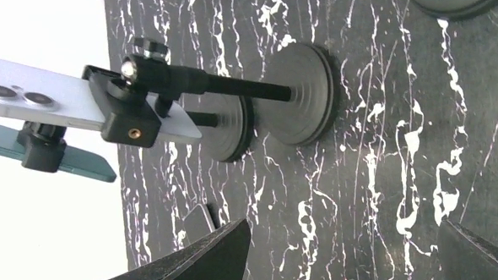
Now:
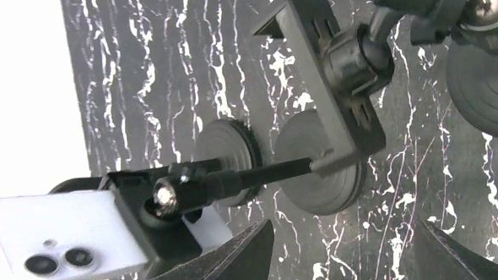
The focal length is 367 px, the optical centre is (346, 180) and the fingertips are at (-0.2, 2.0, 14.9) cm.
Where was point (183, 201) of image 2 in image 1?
[145, 75]
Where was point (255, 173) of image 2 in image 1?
[226, 80]
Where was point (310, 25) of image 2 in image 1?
out of view
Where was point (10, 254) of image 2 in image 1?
out of view
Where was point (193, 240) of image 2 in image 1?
[157, 119]
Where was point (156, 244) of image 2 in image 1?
[117, 109]
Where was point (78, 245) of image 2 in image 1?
[41, 93]
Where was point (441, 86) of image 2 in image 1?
out of view
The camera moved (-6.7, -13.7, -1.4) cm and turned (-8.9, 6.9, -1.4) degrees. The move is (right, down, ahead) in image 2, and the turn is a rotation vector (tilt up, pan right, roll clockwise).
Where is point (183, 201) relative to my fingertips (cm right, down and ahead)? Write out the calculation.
Same point in image 1: (145, 75)
Lens distortion: small
With the camera's turn undone = (145, 75) rotated by (8.9, -6.9, 1.4) degrees = (71, -8)
Disparity in y = -8 - 201 = -209 px
Pixels from centre = -8 - 180 = -188 px
Depth = (focal length * move down - pixels from centre * move ahead) / disparity = (367 * (-13.7) - (-188) * (-1.4)) / (-209) = (-5027.9 - 263.2) / (-209) = -5291.1 / (-209) = 25.3 cm
Right of the camera = (x - centre x) * depth / focal length = (183 - 346) * 25.3 / 367 = -11.2 cm
Down from the camera = (y - centre y) * depth / focal length = (201 - 180) * 25.3 / 367 = 1.4 cm
Offset = (right, down, depth) - fingertips = (-11.2, 1.4, 25.3) - (-0.2, 2.0, 14.9) = (-11.0, -0.6, 10.4) cm
Would the fingertips close on that exact spot? no
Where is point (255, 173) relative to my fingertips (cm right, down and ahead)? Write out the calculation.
Same point in image 1: (226, 80)
Lens distortion: small
With the camera's turn undone = (226, 80) rotated by (8.9, -6.9, 1.4) degrees = (169, 5)
Disparity in y = 5 - 173 = -168 px
Pixels from centre = 5 - 180 = -175 px
Depth = (focal length * move down - pixels from centre * move ahead) / disparity = (367 * (-13.7) - (-175) * (-1.4)) / (-168) = (-5027.9 - 245) / (-168) = -5272.9 / (-168) = 31.4 cm
Right of the camera = (x - centre x) * depth / focal length = (255 - 346) * 31.4 / 367 = -7.8 cm
Down from the camera = (y - centre y) * depth / focal length = (173 - 180) * 31.4 / 367 = -0.6 cm
Offset = (right, down, depth) - fingertips = (-7.8, -0.6, 31.4) - (-0.2, 2.0, 14.9) = (-7.6, -2.6, 16.5) cm
Would the fingertips close on that exact spot? no
